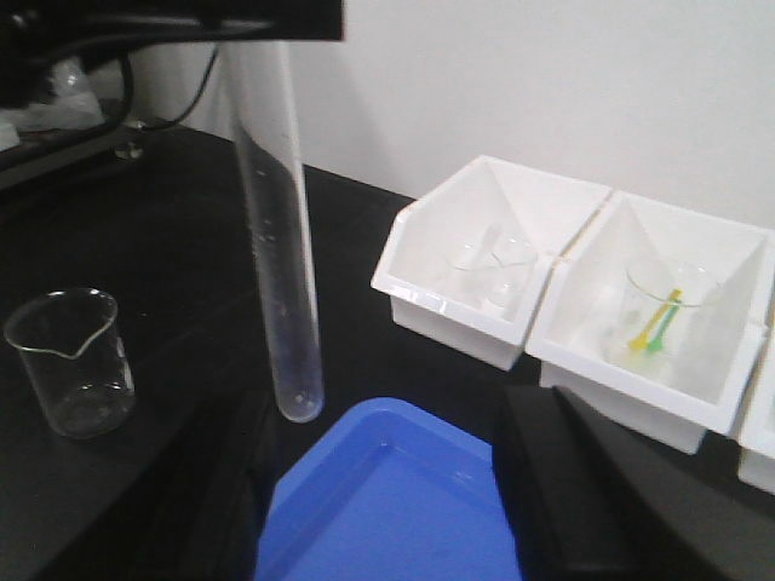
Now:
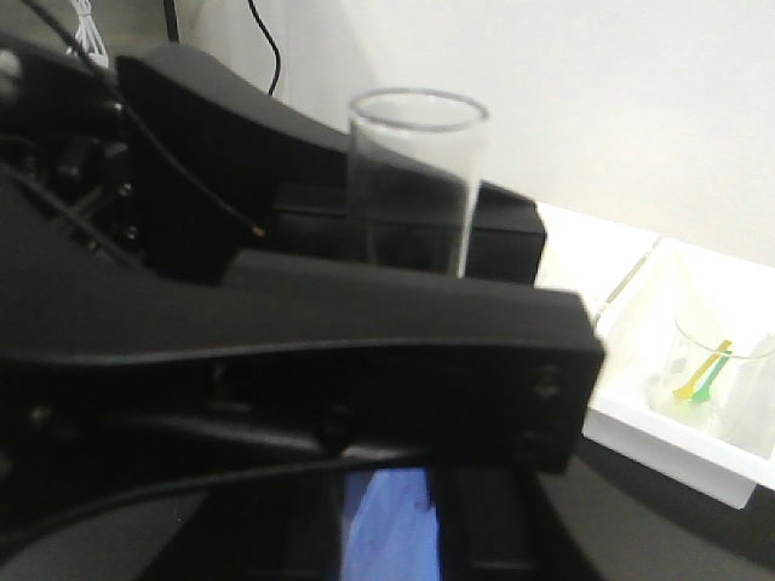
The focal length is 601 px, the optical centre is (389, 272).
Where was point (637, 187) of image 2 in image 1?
[590, 139]
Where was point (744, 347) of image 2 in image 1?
[693, 296]
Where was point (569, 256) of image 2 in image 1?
[524, 212]
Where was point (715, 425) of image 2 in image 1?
[668, 374]
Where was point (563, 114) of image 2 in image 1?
[515, 66]
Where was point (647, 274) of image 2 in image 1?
[600, 227]
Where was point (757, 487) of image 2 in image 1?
[707, 432]
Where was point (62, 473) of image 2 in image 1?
on the gripper
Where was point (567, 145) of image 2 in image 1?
[520, 99]
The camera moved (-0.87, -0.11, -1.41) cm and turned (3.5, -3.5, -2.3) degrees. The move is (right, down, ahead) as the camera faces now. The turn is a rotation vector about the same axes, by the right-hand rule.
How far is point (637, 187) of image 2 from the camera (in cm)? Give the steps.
Same point in image 1: (590, 139)
Lens distortion: small
Without the rotation = (590, 139) rotated by (-3.5, 3.5, 2.3) degrees = (634, 183)
Shift in y = 183 − 187 = -4 px, too small to triangulate
Depth by eye ≈ 69.2 cm
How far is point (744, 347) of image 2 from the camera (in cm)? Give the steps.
Same point in image 1: (693, 296)
Lens distortion: small
Without the rotation = (693, 296) rotated by (-3.5, 3.5, 2.3) degrees = (740, 348)
Shift in x = 740 − 744 = -4 px, too small to triangulate
Depth by eye ≈ 60.5 cm
